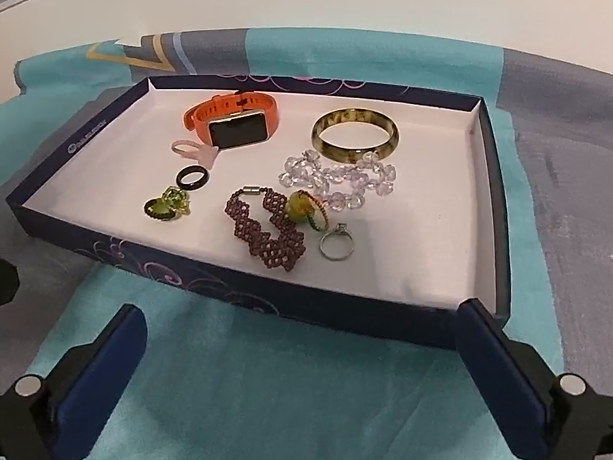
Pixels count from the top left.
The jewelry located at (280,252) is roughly 2.9 cm across.
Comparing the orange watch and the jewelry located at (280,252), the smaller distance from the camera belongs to the jewelry.
